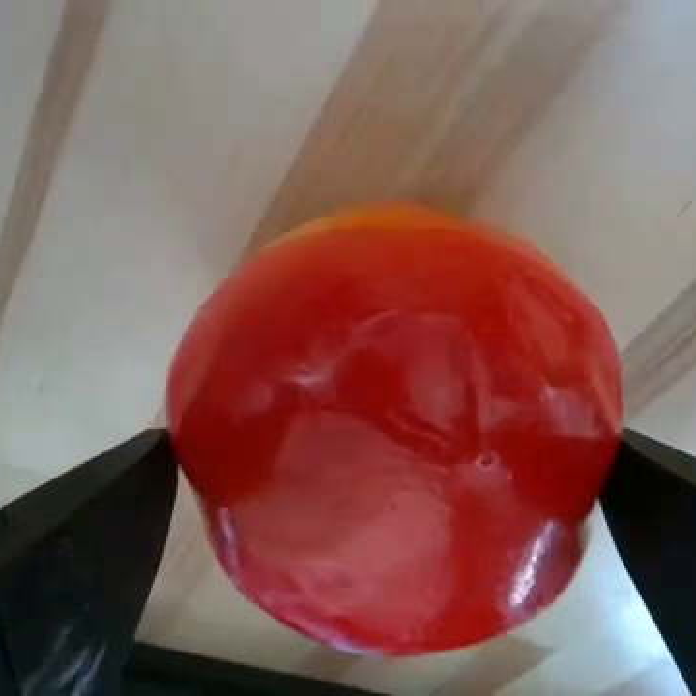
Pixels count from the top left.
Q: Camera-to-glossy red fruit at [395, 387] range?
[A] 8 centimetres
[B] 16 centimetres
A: A
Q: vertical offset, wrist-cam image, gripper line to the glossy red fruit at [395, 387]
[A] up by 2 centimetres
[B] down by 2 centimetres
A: A
